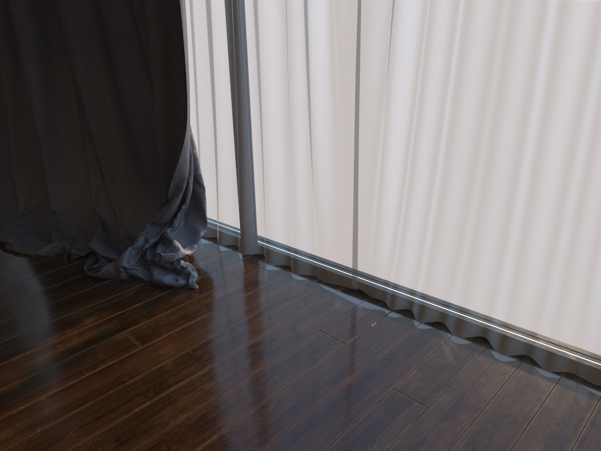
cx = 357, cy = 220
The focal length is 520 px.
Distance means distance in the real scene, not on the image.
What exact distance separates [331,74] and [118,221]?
1346mm

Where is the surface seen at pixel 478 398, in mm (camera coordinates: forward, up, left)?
(1620, -559, -378)

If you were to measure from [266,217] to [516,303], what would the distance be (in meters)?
1.11

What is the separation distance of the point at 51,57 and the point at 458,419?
7.99 ft

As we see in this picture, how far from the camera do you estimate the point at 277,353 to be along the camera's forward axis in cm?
179

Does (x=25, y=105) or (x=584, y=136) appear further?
(x=25, y=105)

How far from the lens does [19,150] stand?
8.80ft

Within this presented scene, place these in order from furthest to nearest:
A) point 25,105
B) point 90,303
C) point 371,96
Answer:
point 25,105 → point 90,303 → point 371,96

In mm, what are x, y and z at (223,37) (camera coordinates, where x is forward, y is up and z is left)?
(2102, 743, 545)

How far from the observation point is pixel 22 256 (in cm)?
239

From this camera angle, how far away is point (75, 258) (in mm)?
2381

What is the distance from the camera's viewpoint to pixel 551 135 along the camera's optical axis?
1476mm

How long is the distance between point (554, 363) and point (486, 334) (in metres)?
0.26

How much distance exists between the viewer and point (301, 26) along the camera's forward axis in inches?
74.4

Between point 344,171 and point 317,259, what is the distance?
45cm

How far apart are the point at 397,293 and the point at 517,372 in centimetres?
52

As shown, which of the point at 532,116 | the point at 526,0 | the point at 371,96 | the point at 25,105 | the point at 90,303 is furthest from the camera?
the point at 25,105

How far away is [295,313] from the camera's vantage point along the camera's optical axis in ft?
6.62

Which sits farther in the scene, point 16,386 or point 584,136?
point 16,386

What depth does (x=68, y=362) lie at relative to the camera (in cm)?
172

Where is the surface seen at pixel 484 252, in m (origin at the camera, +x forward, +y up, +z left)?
(1.74, -0.11, -0.43)

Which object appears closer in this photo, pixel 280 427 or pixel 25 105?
pixel 280 427

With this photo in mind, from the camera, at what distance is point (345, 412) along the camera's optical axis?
1.55 metres
